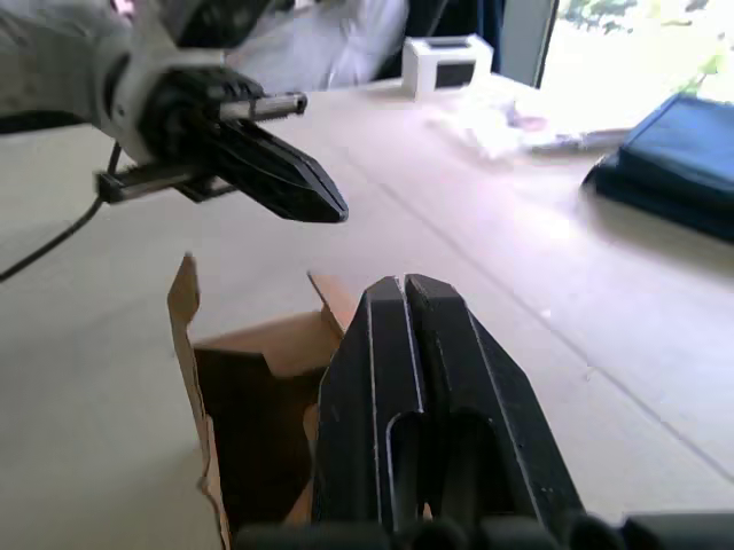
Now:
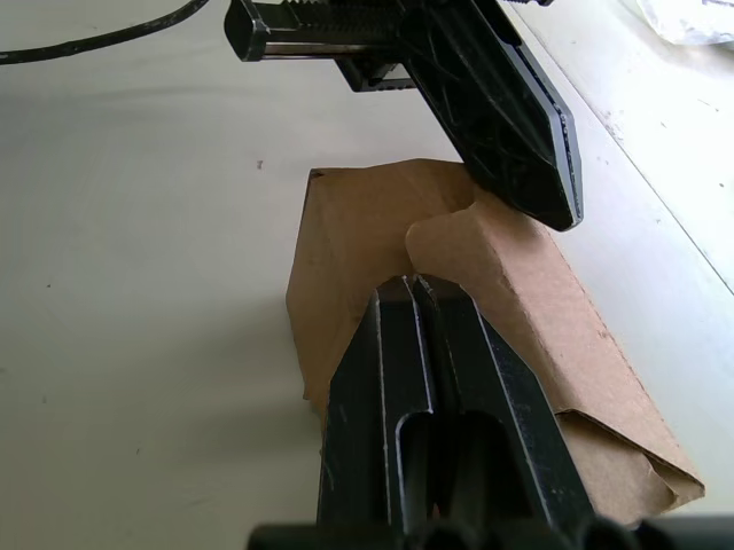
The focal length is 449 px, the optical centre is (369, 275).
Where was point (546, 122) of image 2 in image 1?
moved
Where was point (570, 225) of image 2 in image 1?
moved
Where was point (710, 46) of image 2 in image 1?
[527, 152]
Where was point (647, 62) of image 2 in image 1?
[478, 180]
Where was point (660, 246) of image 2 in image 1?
[501, 319]
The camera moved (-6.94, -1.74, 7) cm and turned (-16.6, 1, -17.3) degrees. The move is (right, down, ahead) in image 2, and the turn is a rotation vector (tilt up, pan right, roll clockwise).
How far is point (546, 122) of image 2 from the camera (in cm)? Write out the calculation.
In image 1: it moved, so can't triangulate
Depth ~ 11.4 cm
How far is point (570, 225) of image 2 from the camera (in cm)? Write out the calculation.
In image 1: it moved, so can't triangulate
Depth ~ 11.9 cm
